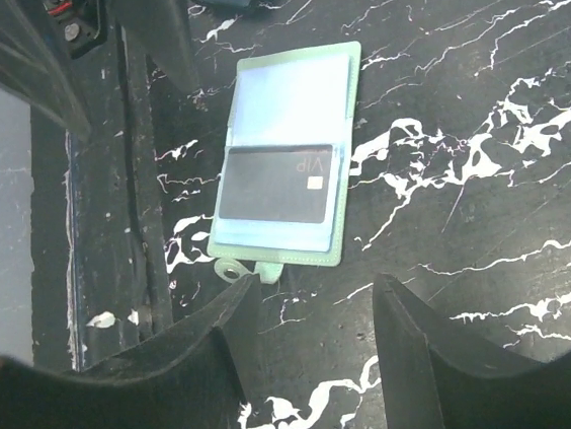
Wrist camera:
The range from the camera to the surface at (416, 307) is 0.104 m.
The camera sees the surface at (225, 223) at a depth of 0.324 m.
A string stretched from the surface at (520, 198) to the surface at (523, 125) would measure 0.044 m.
